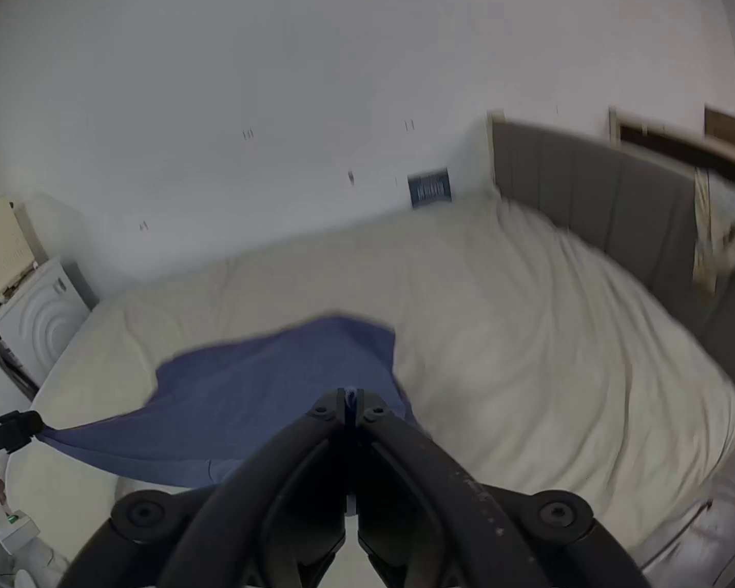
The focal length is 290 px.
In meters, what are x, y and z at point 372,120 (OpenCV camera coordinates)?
(0.023, -0.651, 0.969)

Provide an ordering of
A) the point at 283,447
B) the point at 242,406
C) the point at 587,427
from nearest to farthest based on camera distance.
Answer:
the point at 283,447, the point at 587,427, the point at 242,406

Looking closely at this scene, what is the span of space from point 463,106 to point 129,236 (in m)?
1.62

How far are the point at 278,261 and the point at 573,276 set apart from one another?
2.948 feet

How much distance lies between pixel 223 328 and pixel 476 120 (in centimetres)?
119.6

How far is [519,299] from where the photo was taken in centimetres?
57.7

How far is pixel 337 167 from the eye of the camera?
3.470ft

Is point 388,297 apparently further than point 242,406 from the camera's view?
Yes

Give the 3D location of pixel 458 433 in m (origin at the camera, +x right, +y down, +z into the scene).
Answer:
(0.140, 0.216, 0.406)

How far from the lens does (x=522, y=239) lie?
0.73 meters

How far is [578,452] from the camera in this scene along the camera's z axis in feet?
1.03

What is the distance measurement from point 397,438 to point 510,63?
4.549 feet

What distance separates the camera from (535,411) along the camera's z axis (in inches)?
15.42

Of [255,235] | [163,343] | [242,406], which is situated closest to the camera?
[242,406]

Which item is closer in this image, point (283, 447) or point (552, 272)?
point (283, 447)

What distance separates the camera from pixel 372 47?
803mm

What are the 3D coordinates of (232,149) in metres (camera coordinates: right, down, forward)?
(-0.525, -0.551, 0.954)

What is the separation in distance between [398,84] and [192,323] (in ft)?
3.59

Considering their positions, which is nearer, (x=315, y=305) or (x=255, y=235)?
(x=315, y=305)

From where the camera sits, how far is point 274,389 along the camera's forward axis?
538 millimetres

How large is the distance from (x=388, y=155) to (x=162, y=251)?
111.5 cm

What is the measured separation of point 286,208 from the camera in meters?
1.12

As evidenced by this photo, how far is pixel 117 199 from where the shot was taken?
0.96m
